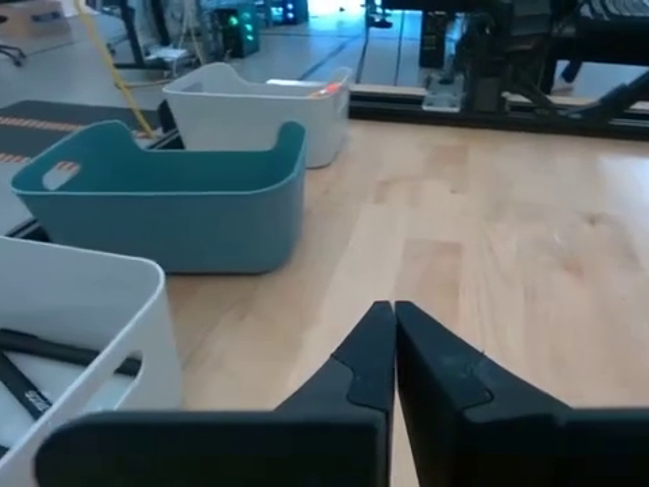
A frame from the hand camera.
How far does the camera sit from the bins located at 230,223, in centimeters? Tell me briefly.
Relative to the camera, the bins located at 230,223 sits at a depth of 30.0 cm.
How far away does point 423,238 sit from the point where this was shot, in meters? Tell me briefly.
Measured from the camera, point 423,238 is 0.368 m away.
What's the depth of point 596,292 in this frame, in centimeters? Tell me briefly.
From where the picture was taken, point 596,292 is about 30.0 cm away.
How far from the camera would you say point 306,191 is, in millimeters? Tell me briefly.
Looking through the camera, point 306,191 is about 450 mm away.
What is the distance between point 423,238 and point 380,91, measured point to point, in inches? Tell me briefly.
Measured point to point, point 423,238 and point 380,91 are 14.9 in apart.
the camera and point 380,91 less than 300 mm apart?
no
